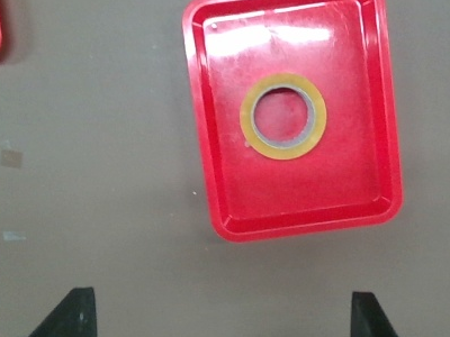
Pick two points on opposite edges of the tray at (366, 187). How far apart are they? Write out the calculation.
True span ≈ 26.5 cm
Edges: (196, 122), (393, 96)
Apparent span = √((393 - 196)² + (122 - 96)²) = 199 px
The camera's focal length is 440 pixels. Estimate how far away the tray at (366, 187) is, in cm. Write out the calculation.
Distance = focal length · true span / apparent span = 440 · 26.5 / 199 = 58.6 cm
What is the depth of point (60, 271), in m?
0.633
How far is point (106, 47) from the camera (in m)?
0.596
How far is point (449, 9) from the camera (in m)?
0.594
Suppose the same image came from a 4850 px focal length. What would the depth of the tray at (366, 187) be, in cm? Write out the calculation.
Distance = focal length · true span / apparent span = 4850 · 26.5 / 199 = 645.9 cm
